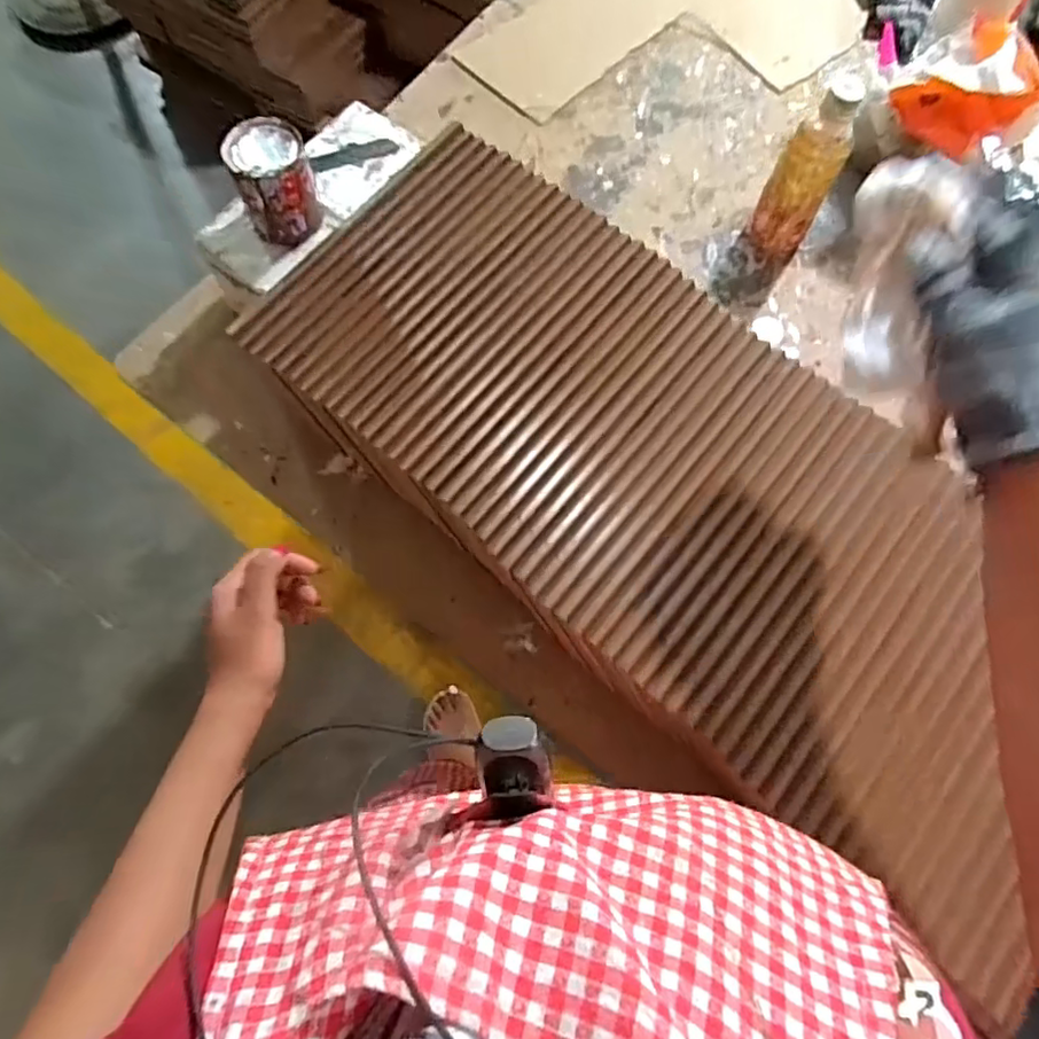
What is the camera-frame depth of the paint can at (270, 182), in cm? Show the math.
Edge pixels: (246, 119), (304, 242)
Physical span across the line of sight ≈ 11.6 cm
Span in pixels = √((304 - 246)² + (242 - 119)²) = 136 px
Focal length ≈ 670 px
Distance = focal length × physical span / span in pixels = 670 × 11.6 / 136 = 57.1 cm
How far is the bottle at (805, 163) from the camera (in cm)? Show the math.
Edge pixels: (859, 77), (755, 261)
Physical span across the line of sight ≈ 20.2 cm
Span in pixels = √((859 - 755)² + (261 - 77)²) = 211 px
Distance = focal length × physical span / span in pixels = 670 × 20.2 / 211 = 64.1 cm
